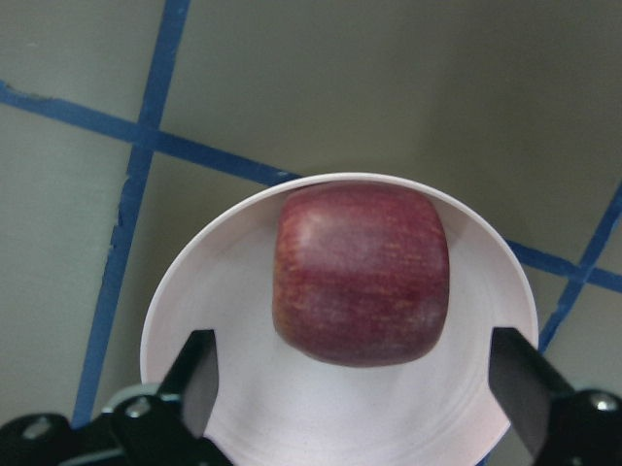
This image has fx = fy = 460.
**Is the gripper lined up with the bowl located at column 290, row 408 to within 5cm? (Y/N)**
N.

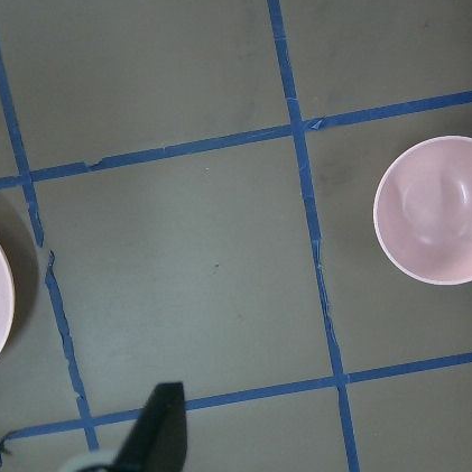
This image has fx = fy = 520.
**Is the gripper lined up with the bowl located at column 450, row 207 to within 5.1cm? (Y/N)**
N.

